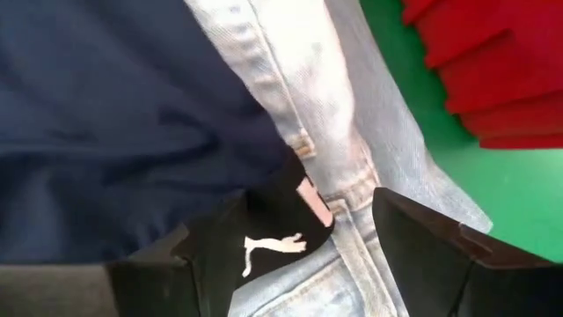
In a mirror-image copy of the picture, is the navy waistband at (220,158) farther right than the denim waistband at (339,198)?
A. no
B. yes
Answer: B
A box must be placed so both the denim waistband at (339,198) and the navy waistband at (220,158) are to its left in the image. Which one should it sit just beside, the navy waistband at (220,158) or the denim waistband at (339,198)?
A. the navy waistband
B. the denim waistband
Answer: B
